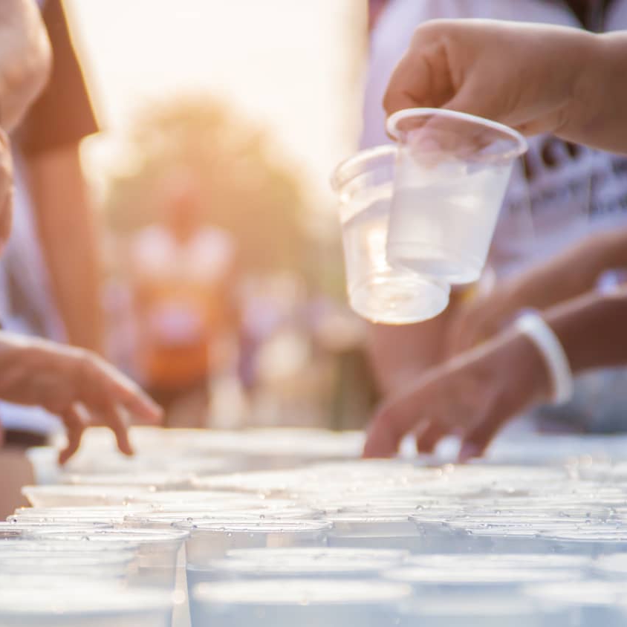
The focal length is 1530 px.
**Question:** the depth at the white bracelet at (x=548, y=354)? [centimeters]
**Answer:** 100.3

